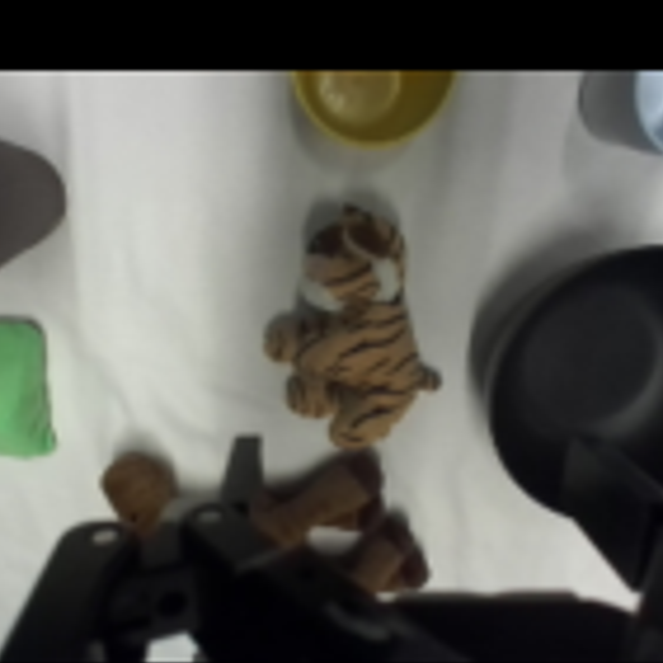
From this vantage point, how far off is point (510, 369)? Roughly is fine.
Roughly 38 cm from the viewpoint.

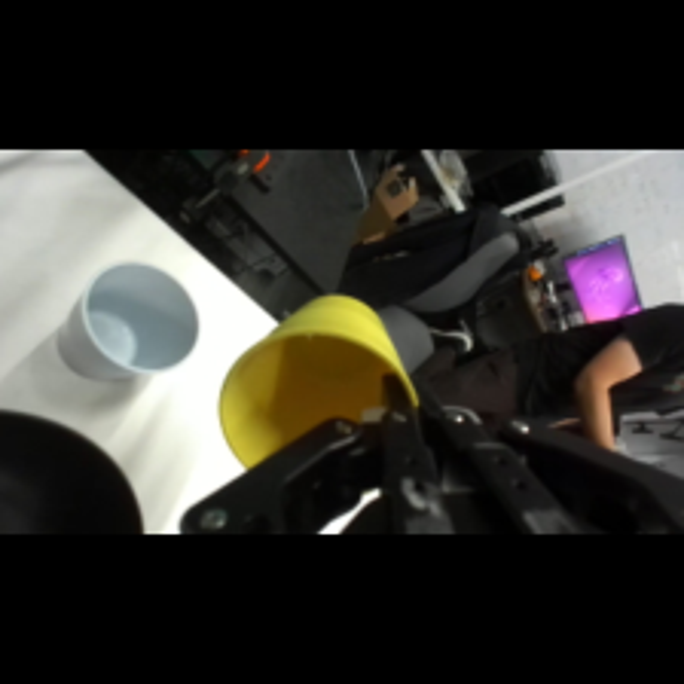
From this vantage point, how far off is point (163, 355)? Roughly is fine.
Roughly 28 cm from the viewpoint.

